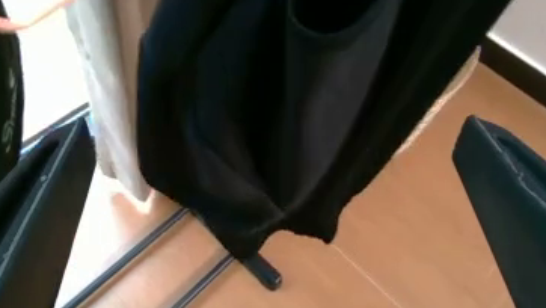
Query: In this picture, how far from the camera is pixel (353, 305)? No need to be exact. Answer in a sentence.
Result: I'd say 113 cm.
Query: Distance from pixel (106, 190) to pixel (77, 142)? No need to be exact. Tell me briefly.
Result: Roughly 112 cm in a straight line.
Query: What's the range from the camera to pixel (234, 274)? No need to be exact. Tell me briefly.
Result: 114 cm, roughly.
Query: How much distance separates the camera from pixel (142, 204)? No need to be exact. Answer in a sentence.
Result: I'd estimate 120 cm.
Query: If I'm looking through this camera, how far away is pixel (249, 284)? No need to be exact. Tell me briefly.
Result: Depth: 113 cm.
